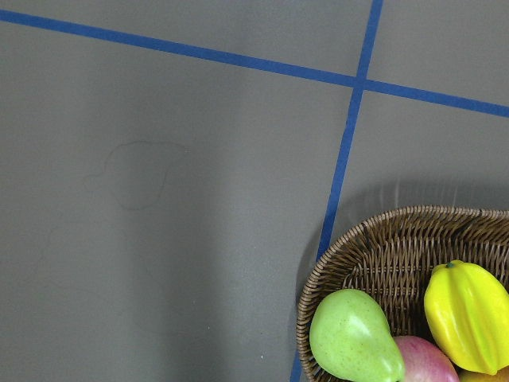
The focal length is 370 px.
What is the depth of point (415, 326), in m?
0.372
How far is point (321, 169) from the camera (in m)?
0.364
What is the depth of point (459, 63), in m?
0.350
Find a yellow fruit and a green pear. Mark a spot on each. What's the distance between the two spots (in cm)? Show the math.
Yellow fruit: pixel (468, 317), depth ~ 31.5 cm
Green pear: pixel (355, 338), depth ~ 30.5 cm
Gap in the image plane ~ 10.2 cm
Depth gap = 31.5 - 30.5 = 1.0 cm
Total distance = sqrt(gap in the image plane**2 + depth gap**2) = sqrt(10.2**2 + 1.0**2) = 10.2 cm
